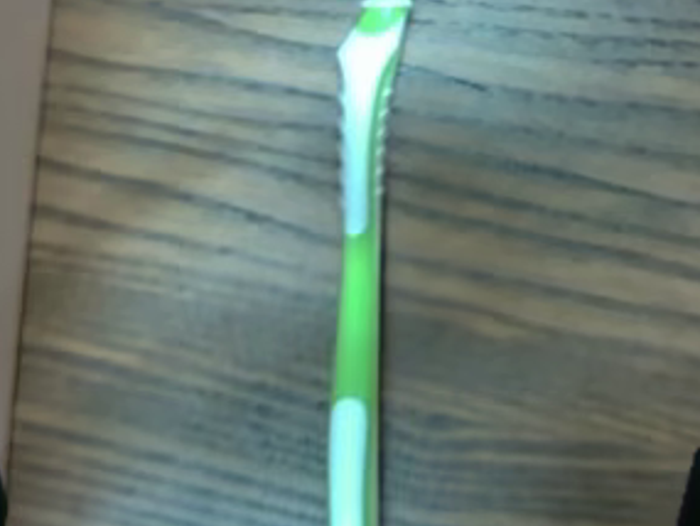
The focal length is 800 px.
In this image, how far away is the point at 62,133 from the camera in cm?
16.0

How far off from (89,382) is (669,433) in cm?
11.7

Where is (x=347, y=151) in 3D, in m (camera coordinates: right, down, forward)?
(-0.001, -0.021, 0.146)

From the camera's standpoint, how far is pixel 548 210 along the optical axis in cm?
15.6

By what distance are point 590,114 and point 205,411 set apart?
9.7 cm

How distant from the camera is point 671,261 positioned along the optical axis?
0.156 meters

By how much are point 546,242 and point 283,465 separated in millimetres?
70

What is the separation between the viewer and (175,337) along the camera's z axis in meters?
0.164

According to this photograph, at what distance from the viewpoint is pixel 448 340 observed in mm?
161

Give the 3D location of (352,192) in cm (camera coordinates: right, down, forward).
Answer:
(0.0, -1.3, 14.8)

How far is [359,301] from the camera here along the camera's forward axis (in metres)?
0.153

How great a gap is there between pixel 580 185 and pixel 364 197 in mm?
43

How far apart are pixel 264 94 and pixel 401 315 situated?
52 millimetres

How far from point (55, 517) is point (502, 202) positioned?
114mm

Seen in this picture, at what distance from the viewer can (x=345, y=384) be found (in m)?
0.155

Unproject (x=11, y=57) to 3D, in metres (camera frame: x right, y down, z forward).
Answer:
(-0.064, -0.039, 0.145)

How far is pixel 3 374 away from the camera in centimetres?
16.2

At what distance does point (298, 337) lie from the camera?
0.534 ft
